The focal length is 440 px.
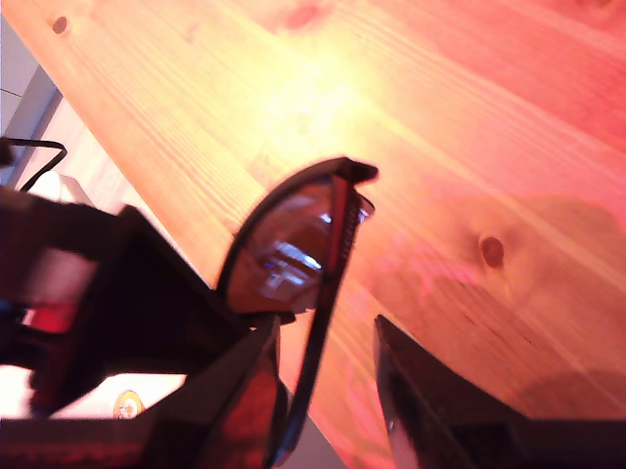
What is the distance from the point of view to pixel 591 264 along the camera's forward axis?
0.709 feet

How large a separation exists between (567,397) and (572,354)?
0.021 meters

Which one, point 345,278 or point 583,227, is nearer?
point 583,227

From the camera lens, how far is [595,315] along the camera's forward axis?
8.35 inches

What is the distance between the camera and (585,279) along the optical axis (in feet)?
0.710

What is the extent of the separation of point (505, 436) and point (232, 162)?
0.317m

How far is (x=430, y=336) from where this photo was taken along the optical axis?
250mm

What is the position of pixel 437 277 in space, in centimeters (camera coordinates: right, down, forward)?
(6.8, 2.3, 25.3)

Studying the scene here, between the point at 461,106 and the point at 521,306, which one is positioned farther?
the point at 461,106

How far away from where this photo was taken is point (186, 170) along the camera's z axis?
0.375m

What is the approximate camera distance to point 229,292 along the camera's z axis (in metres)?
0.172

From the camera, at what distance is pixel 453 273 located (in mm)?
249

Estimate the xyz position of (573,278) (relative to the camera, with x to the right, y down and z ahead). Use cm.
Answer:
(12.5, 2.1, 21.9)

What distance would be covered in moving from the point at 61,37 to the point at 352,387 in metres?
0.522

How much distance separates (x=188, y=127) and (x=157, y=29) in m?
0.120

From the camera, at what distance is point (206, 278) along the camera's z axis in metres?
0.345

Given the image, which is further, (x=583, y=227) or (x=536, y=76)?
(x=536, y=76)

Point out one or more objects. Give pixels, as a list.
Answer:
- sunglasses [293,249]
